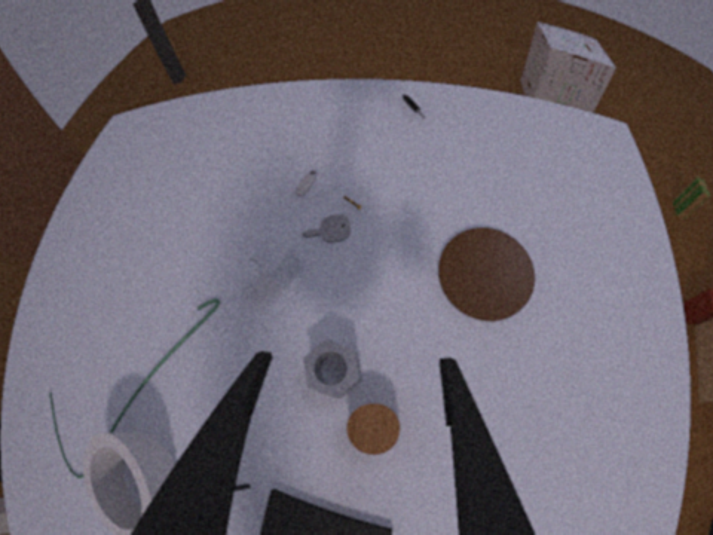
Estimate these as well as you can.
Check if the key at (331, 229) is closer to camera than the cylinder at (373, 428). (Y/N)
N.

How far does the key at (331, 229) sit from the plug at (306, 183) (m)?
About 0.06 metres.

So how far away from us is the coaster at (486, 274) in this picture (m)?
About 0.25 metres.

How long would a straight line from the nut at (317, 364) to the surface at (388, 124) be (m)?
About 0.27 metres.

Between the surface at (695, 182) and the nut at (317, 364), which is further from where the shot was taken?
The surface at (695, 182).

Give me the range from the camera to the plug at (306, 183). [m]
About 0.31 metres.

